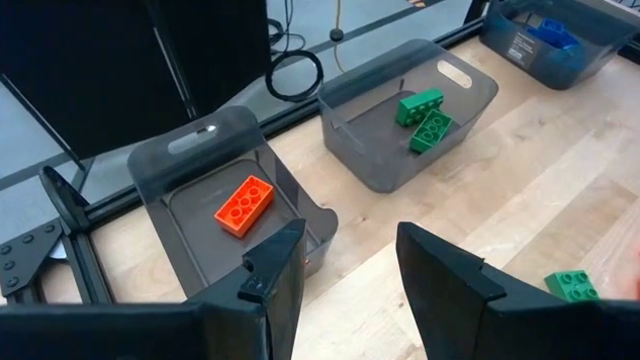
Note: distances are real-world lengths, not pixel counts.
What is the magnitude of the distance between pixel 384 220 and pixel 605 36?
0.545 meters

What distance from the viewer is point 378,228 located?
37.7cm

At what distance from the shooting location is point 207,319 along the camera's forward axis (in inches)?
1.52

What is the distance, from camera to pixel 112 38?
3.809 feet

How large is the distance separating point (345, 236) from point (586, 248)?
0.902 feet

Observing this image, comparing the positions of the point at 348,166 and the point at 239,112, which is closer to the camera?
the point at 239,112

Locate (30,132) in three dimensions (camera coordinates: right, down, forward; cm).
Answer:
(-142.3, -23.1, 160.5)

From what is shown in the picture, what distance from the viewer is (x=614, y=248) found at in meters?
0.366

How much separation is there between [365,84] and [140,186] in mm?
305

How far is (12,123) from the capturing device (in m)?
1.641

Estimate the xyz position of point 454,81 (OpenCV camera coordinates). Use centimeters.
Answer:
(17.8, -13.0, 43.2)

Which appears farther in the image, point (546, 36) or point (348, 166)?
point (546, 36)

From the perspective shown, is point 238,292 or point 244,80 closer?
point 238,292

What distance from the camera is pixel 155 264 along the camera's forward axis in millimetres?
352

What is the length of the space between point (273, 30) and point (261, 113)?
2.490ft

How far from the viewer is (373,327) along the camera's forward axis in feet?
1.030

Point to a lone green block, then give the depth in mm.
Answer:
[571,285], 321 mm

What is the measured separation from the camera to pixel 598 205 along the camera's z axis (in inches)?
15.71
